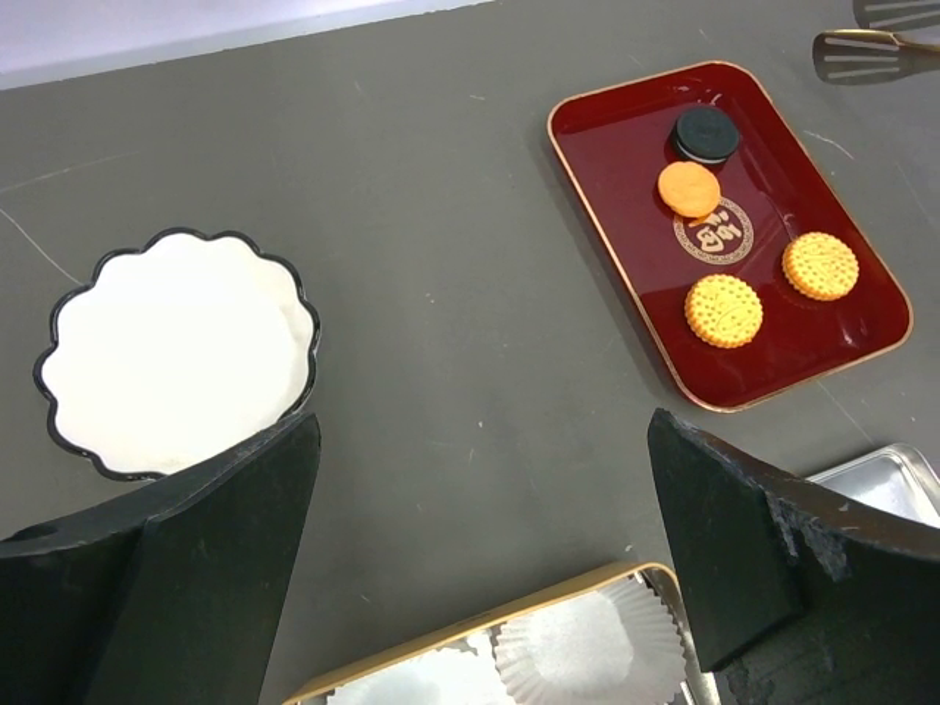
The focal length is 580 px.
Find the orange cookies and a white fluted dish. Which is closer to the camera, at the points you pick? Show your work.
Orange cookies: pixel (723, 309), depth ≈ 35.4 cm
White fluted dish: pixel (178, 354), depth ≈ 32.0 cm
Compare the depths: 32.0 < 35.4
Answer: white fluted dish
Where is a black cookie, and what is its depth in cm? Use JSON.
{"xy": [705, 132], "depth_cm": 40.1}
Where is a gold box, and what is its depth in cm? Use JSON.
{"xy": [485, 644], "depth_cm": 27.8}
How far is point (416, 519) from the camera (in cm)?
31.4
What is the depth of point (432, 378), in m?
0.343
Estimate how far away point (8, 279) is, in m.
0.349
